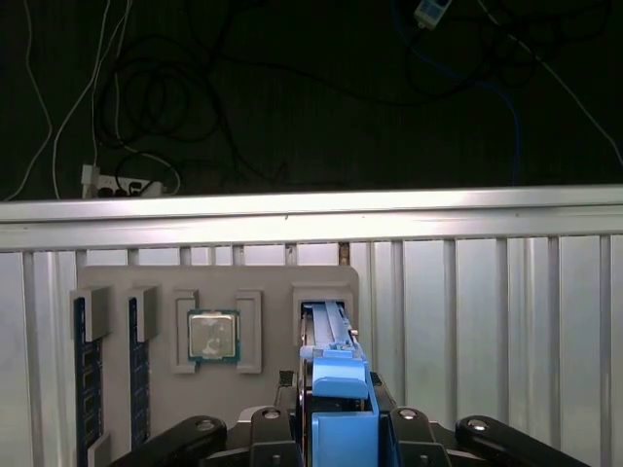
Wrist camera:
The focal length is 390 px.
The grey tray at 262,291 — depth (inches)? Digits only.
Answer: 11.1
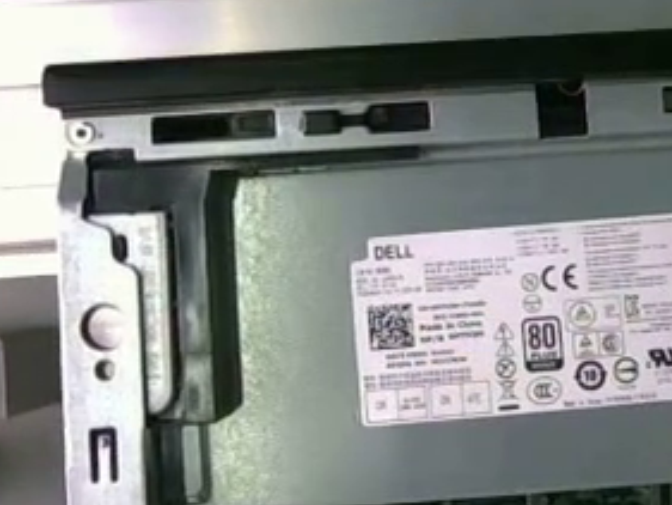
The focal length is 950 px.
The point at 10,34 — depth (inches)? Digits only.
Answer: 15.6
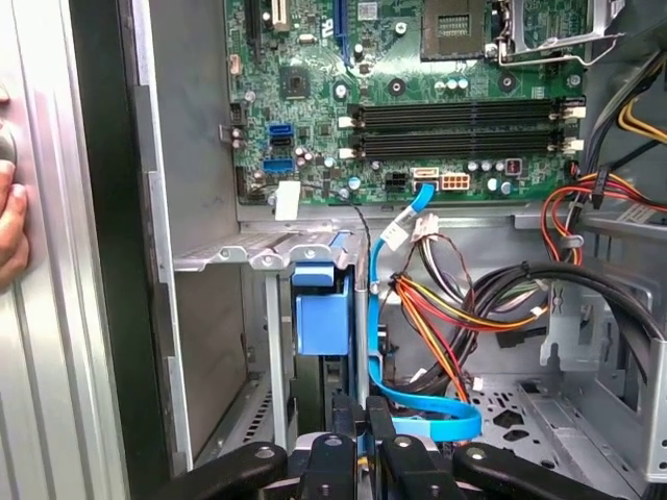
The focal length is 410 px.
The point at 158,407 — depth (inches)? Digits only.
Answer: 6.7
